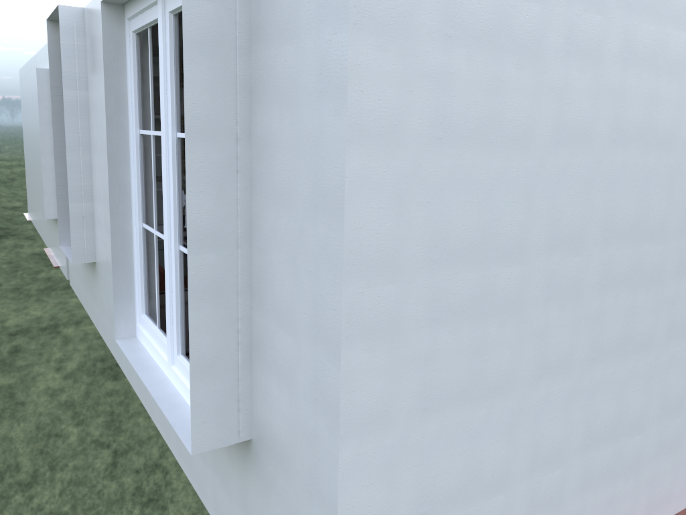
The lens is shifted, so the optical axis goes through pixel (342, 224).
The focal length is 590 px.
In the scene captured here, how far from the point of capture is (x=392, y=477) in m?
2.04

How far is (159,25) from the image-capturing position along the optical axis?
283cm

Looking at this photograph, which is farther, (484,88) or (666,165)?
(666,165)

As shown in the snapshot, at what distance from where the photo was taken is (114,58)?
3.41 m

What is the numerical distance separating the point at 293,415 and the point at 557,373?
110cm

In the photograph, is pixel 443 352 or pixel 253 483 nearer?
pixel 443 352

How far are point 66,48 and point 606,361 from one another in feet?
16.3

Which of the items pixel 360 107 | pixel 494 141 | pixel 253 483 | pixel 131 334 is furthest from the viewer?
pixel 131 334

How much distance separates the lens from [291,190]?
2.06m

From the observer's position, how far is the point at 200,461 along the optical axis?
319 centimetres

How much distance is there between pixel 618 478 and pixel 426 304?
5.28 ft

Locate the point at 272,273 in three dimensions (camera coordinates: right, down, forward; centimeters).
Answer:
(-27, 19, 224)

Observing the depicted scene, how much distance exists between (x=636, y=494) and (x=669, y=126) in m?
1.79

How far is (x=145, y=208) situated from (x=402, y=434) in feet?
7.29

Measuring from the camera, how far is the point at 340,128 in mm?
1761

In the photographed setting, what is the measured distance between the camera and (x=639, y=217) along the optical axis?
102 inches

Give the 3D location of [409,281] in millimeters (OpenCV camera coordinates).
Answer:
(219, 187, 1951)

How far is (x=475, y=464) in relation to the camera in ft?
7.42

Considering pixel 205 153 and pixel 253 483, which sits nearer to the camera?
pixel 205 153

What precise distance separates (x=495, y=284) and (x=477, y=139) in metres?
0.54

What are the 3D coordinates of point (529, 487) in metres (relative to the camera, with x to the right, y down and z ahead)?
(0.77, 1.09, 2.46)

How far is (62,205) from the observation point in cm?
629

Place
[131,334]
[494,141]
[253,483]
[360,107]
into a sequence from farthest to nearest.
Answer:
[131,334] → [253,483] → [494,141] → [360,107]
